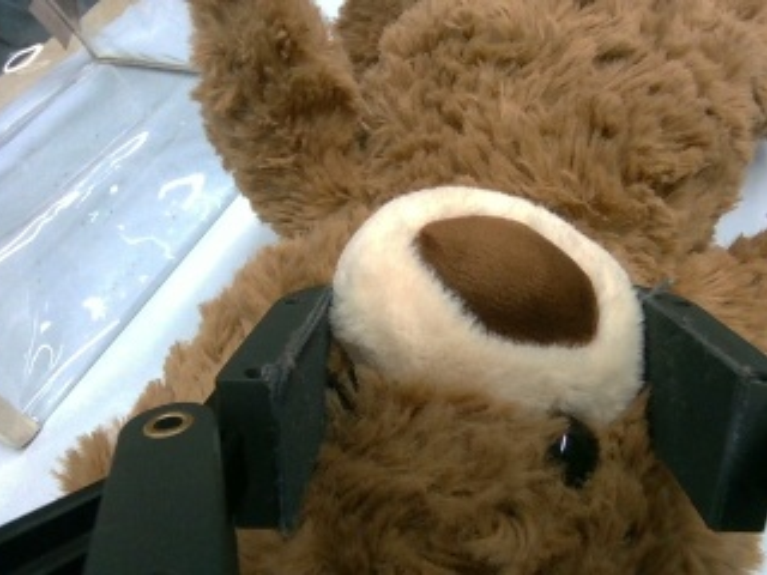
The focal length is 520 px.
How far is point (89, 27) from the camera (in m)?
0.38
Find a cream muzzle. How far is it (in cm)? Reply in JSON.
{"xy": [490, 288], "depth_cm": 9.6}
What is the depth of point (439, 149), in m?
0.17
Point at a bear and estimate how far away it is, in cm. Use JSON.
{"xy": [550, 109], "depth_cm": 16.2}
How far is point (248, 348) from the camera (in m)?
0.08
